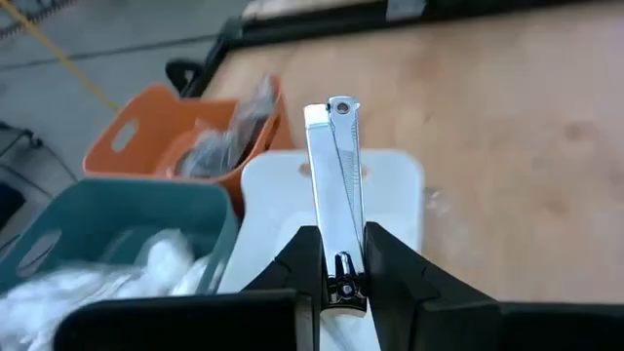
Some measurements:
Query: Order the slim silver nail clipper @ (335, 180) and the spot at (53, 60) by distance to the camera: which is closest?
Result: The slim silver nail clipper @ (335, 180).
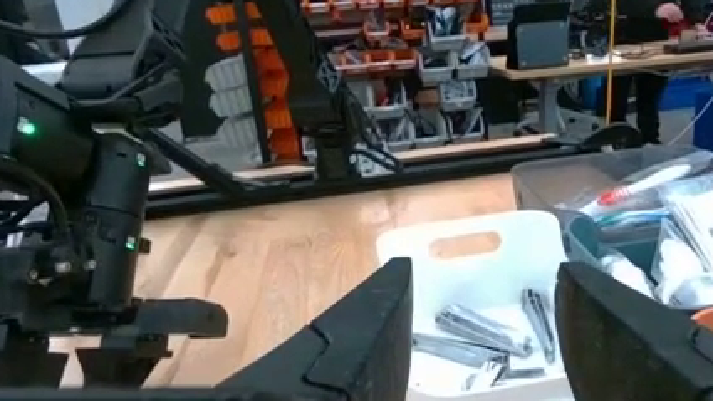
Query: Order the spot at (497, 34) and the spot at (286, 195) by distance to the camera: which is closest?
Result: The spot at (286, 195).
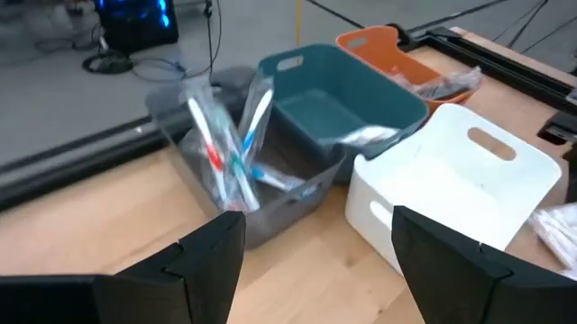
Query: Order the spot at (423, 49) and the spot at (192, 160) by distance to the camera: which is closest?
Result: The spot at (192, 160).
